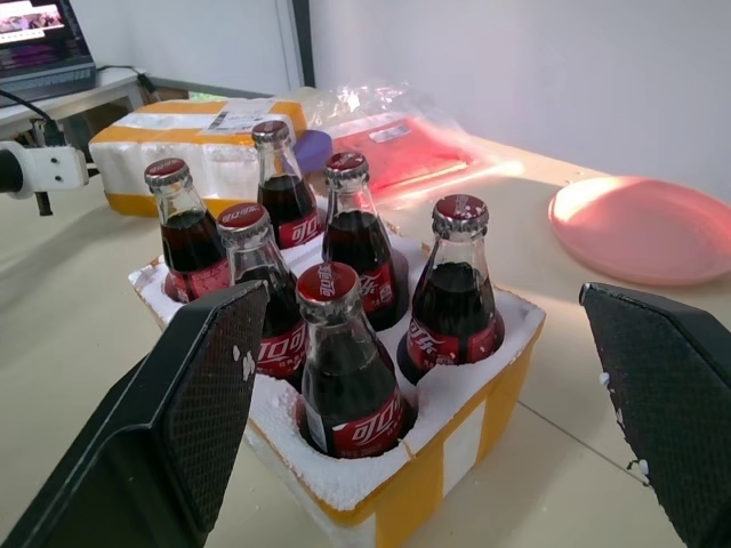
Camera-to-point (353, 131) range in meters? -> It's 0.700 metres away.
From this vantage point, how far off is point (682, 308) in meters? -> Somewhere near 0.075 metres.
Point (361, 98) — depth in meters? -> Depth: 0.745 metres.
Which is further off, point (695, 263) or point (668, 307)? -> I think point (695, 263).
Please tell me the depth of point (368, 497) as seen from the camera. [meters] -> Point (368, 497) sits about 0.195 metres away.
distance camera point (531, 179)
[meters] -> The camera is 0.593 metres from point (531, 179).
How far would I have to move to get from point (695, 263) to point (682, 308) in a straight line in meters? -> Just about 0.444 metres.
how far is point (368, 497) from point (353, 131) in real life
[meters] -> About 0.596 metres, straight-line.
